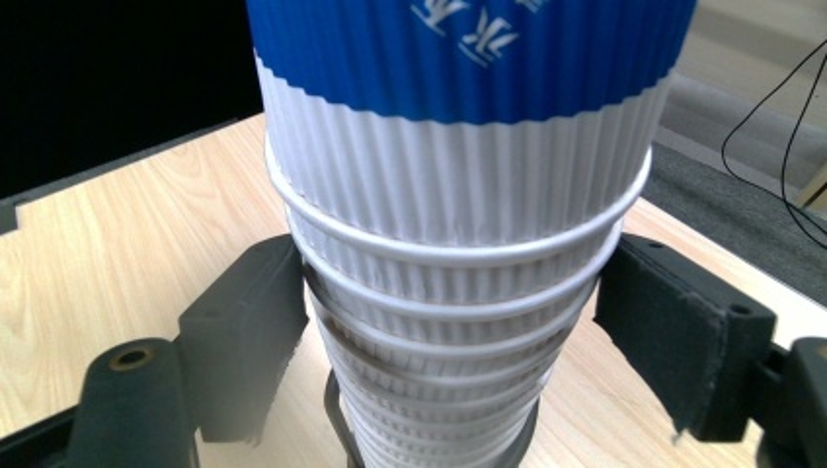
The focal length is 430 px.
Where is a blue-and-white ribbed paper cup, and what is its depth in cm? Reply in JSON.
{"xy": [463, 112], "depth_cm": 4.7}
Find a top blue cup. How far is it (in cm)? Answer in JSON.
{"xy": [443, 61], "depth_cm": 4.3}
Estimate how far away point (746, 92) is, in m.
1.287
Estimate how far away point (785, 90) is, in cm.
121.3
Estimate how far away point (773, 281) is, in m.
0.362
